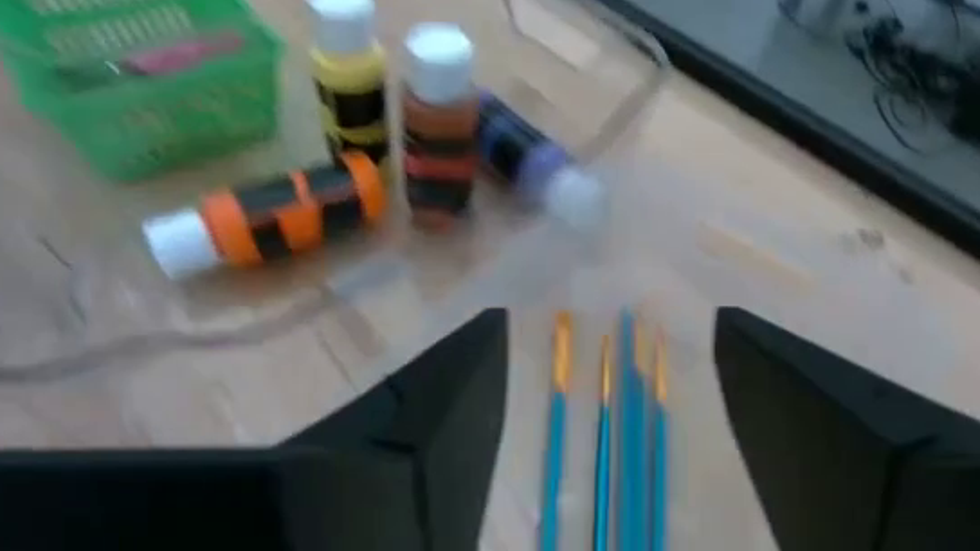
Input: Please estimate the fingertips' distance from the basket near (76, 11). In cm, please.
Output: approx. 41.8 cm
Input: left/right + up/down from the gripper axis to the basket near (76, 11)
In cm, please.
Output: left 30.4 cm and up 5.6 cm
